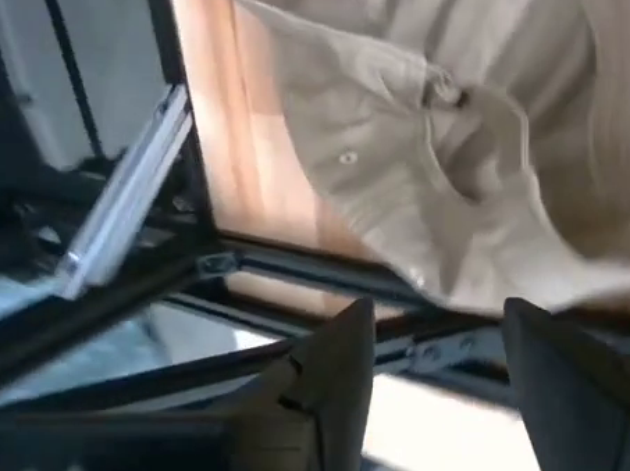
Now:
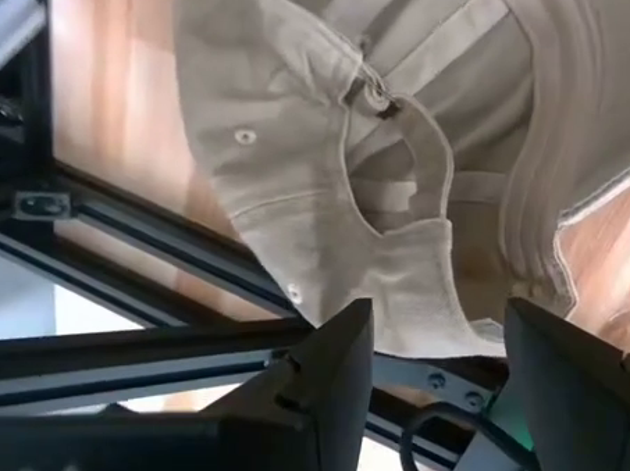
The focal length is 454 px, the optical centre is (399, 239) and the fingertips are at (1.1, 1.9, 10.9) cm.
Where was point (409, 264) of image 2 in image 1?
[507, 221]
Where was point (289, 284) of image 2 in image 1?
[411, 267]
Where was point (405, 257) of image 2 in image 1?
[502, 216]
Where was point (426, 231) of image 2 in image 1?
[514, 187]
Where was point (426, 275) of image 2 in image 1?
[524, 226]
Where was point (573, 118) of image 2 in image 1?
out of view
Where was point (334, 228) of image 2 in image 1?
[438, 212]
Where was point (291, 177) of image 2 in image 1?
[391, 178]
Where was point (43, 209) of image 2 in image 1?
[217, 268]
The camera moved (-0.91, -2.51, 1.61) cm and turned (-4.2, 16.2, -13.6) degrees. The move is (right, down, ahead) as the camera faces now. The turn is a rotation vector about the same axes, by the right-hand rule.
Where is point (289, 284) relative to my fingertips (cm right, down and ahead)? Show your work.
Same point in image 1: (411, 267)
Lens distortion: small
Corrected for the turn = (411, 267) rotated by (4.2, -16.2, 13.6) degrees = (278, 221)
Parallax in y = 221 - 284 = -63 px
Pixels from centre = 221 - 239 = -18 px
Depth = (focal length · move down - pixels from centre · move ahead) / parallax = (454 · (-2.51) - (-18) · 1.61) / (-63) = (-1139.54 - (-28.98)) / (-63) = -1110.56 / (-63) = 17.6 cm
Right of the camera = (x - centre x) · depth / focal length = (289 - 399) · 17.6 / 454 = -4.3 cm
Down from the camera = (y - centre y) · depth / focal length = (284 - 239) · 17.6 / 454 = 1.7 cm
Offset = (right, down, depth) - fingertips = (-4.3, 1.7, 17.6) - (1.1, 1.9, 10.9) = (-5.4, -0.2, 6.7) cm
Between the fingers? no
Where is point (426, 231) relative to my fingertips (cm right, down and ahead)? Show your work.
Same point in image 1: (514, 187)
Lens distortion: small
Corrected for the turn = (514, 187) rotated by (4.2, -16.2, 13.6) degrees = (397, 168)
Parallax in y = 168 - 231 = -63 px
Pixels from centre = 168 - 239 = -71 px
Depth = (focal length · move down - pixels from centre · move ahead) / parallax = (454 · (-2.51) - (-71) · 1.61) / (-63) = (-1139.54 - (-114.31)) / (-63) = -1025.23 / (-63) = 16.3 cm
Right of the camera = (x - centre x) · depth / focal length = (426 - 399) · 16.3 / 454 = 1.0 cm
Down from the camera = (y - centre y) · depth / focal length = (231 - 239) · 16.3 / 454 = -0.3 cm
Offset = (right, down, depth) - fingertips = (1.0, -0.3, 16.3) - (1.1, 1.9, 10.9) = (-0.1, -2.2, 5.4) cm
Between the fingers? no
